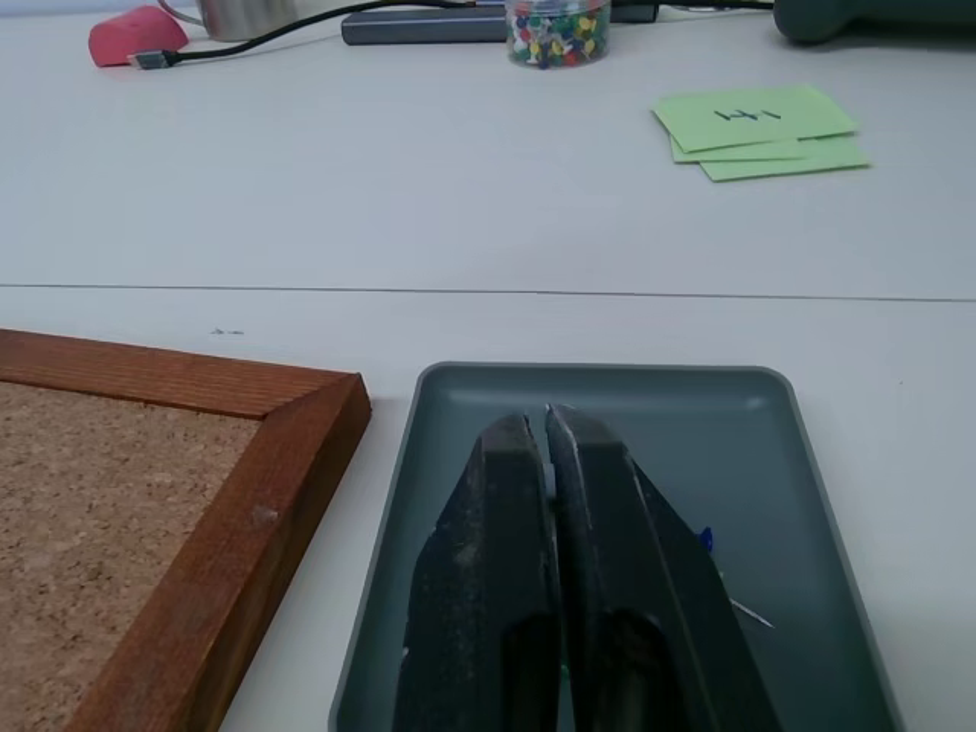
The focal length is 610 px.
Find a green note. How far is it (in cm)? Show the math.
Location: (784, 113)
Endpoints: (665, 126), (840, 106)
Apparent size = sqrt((840 - 665)**2 + (126 - 106)**2) = 176 px
Actual size ~ 8.4 cm
Distance from the camera = focal length * actual size / apparent size = 610 * 8.4 / 176 = 29.1 cm
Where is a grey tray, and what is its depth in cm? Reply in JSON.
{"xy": [770, 510], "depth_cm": 13.3}
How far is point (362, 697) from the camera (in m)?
0.108
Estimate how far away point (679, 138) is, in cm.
27.7
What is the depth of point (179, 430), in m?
0.150
